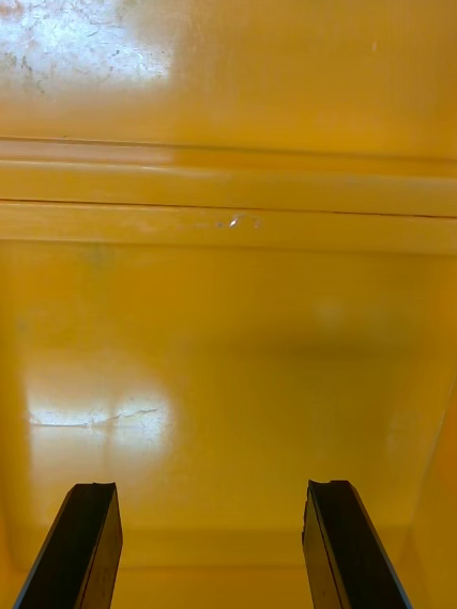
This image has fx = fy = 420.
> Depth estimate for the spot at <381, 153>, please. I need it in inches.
Approximately 8.6 inches.
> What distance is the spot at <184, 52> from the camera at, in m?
I'd say 0.195 meters.
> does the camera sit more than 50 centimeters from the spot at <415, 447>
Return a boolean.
False
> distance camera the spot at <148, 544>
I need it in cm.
It's roughly 31.3 centimeters from the lens.
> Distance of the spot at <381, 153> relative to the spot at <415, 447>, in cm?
My estimate is 19.9 centimeters.
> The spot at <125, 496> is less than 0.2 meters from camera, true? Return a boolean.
False
